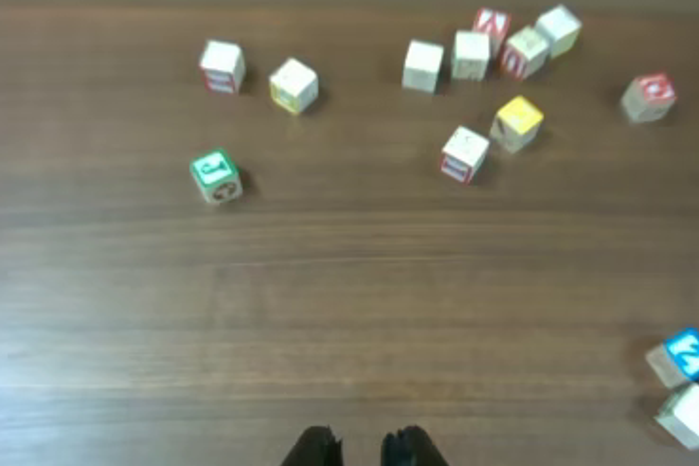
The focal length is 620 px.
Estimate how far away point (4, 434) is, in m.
0.419
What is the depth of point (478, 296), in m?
0.479
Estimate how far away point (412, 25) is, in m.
0.602
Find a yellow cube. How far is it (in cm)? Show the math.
Location: (519, 118)
Edges: (498, 142), (534, 106)
Span in pixels = sqrt((534 - 498)^2 + (142 - 106)^2) = 51 px
True span: about 4.2 cm
Distance = focal length * true span / span in pixels = 620 * 4.2 / 51 = 51.1 cm
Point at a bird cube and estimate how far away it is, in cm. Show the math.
Location: (292, 80)
Edges: (277, 103), (311, 70)
Span in pixels = sqrt((311 - 277)^2 + (103 - 70)^2) = 47 px
True span: about 4.1 cm
Distance = focal length * true span / span in pixels = 620 * 4.1 / 47 = 54.1 cm
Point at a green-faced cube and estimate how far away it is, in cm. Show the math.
Location: (216, 177)
Edges: (206, 156), (227, 199)
Span in pixels = sqrt((227 - 206)^2 + (199 - 156)^2) = 48 px
True span: about 3.7 cm
Distance = focal length * true span / span in pixels = 620 * 3.7 / 48 = 47.8 cm
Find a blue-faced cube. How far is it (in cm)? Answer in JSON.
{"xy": [681, 360], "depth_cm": 43.1}
